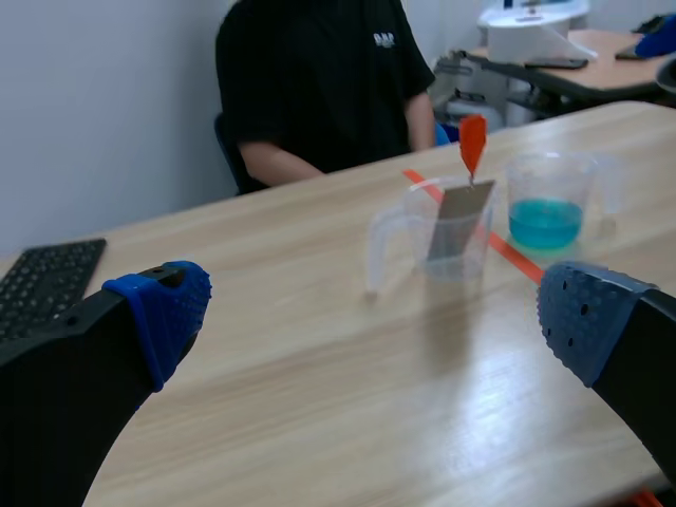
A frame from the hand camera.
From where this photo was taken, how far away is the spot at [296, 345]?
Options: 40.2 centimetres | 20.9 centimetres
40.2 centimetres
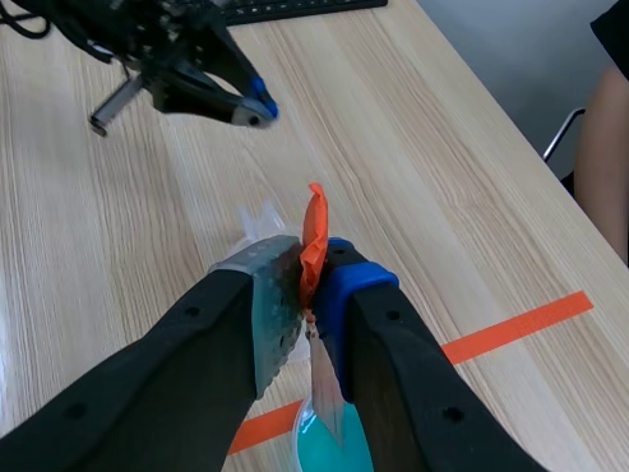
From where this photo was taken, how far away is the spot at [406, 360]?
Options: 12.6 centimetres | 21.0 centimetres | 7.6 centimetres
7.6 centimetres
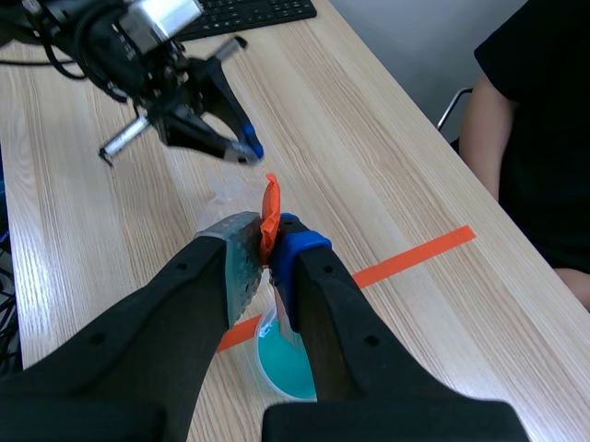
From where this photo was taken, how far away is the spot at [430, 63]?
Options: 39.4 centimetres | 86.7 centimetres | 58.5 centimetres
86.7 centimetres
